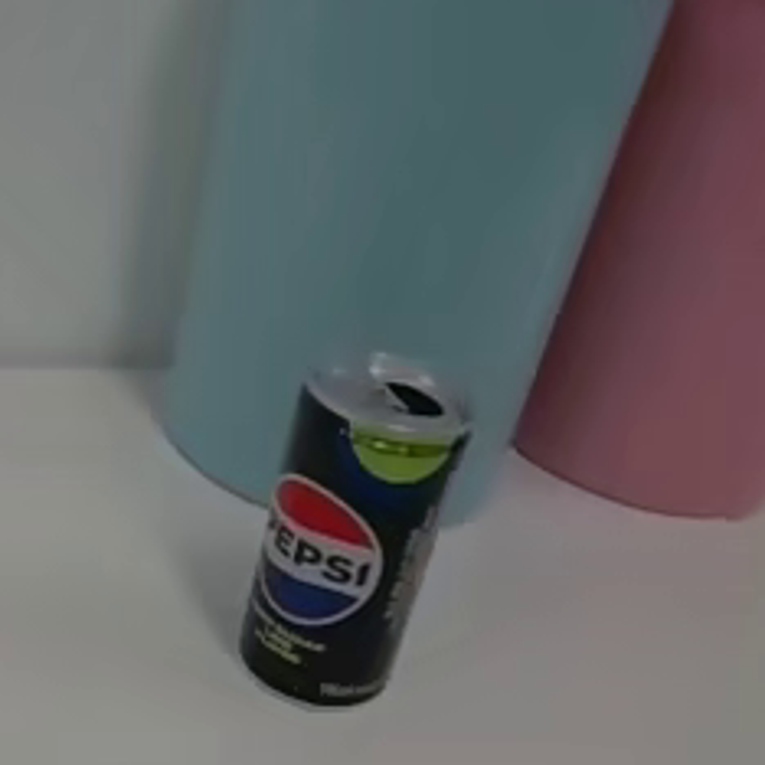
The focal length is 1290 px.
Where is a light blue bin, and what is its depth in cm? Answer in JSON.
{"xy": [413, 214], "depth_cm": 45.0}
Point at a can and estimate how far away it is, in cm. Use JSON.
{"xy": [348, 541], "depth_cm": 38.2}
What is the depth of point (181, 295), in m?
0.599
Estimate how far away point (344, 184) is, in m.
0.450
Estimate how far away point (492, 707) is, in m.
0.432
